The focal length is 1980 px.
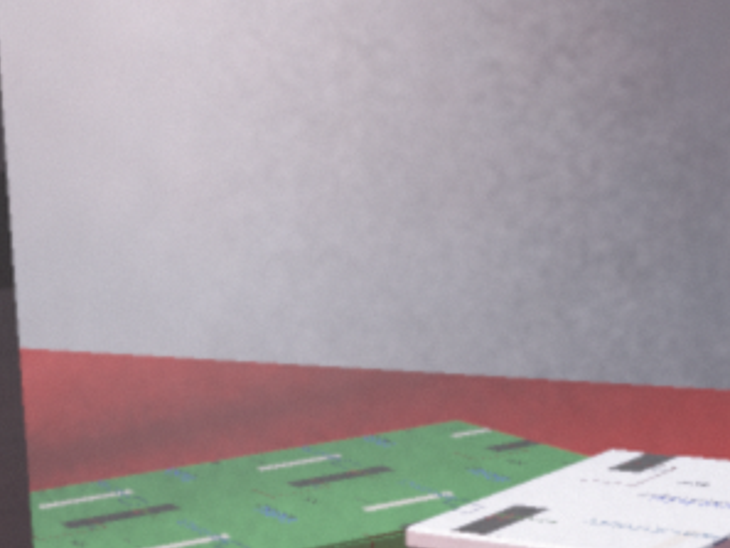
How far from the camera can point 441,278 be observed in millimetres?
1084

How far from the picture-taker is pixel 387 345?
3.644 ft

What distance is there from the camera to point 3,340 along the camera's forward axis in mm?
345

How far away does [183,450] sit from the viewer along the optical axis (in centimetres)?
69.8
